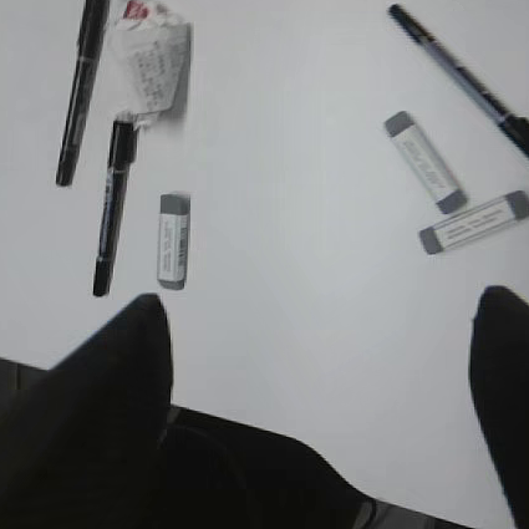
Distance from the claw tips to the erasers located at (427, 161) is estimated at 24.2 cm.
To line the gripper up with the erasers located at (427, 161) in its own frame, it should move 6.4 cm to the right and 4.7 cm down.
